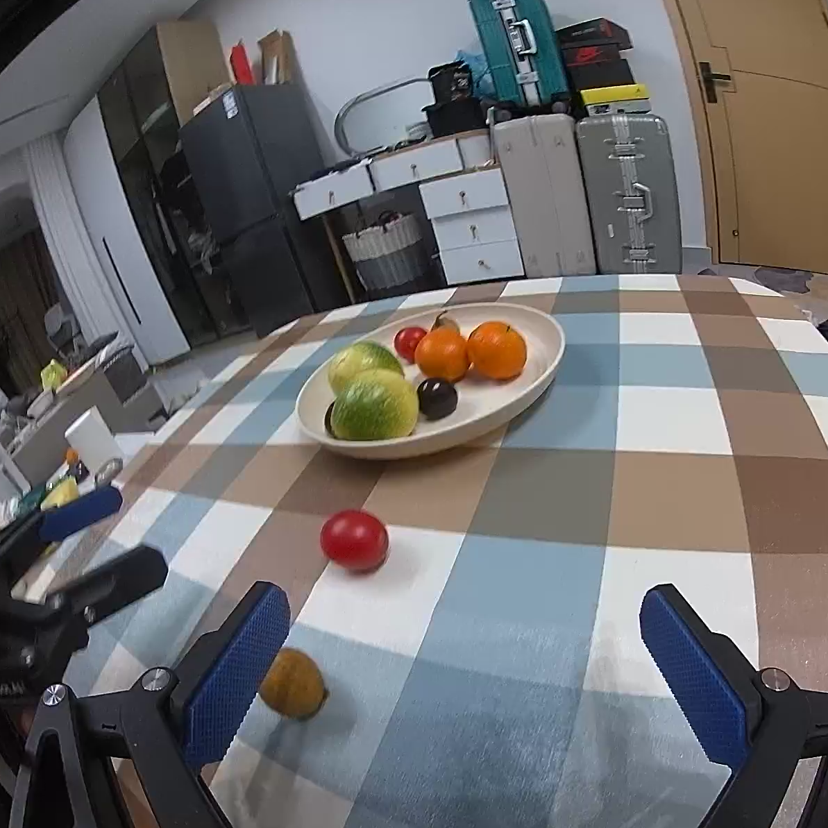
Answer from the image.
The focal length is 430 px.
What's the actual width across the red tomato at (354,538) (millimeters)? Approx. 31 millimeters
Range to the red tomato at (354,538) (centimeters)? Approx. 17.8 centimeters
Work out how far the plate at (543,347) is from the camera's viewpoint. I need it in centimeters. Approx. 30.0 centimeters
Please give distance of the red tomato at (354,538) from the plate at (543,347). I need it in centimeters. Approx. 20.1 centimeters
